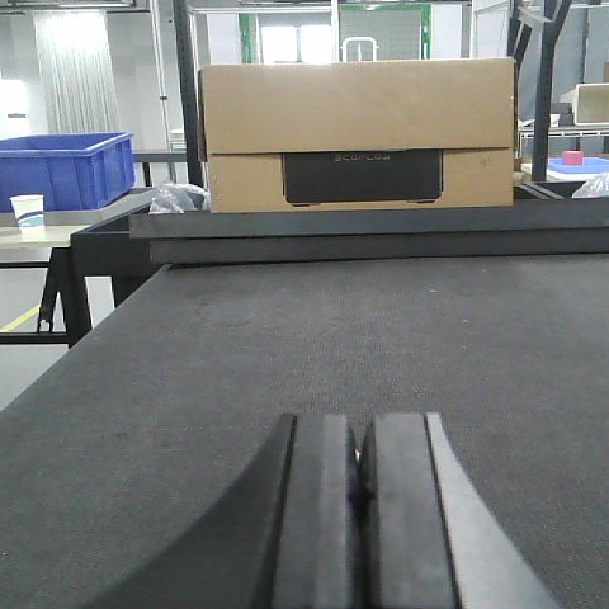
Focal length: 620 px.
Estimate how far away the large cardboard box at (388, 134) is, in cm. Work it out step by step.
Real size ≈ 48.4 cm
Edge pixels: (204, 139), (512, 132)
Size in pixels = √((512 - 204)² + (139 - 132)²) = 308 px
Distance from the camera = focal length · real size / size in pixels = 620 · 48.4 / 308 = 97.4 cm
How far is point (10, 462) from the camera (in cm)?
44.4
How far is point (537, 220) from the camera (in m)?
0.91
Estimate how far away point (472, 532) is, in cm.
8.0
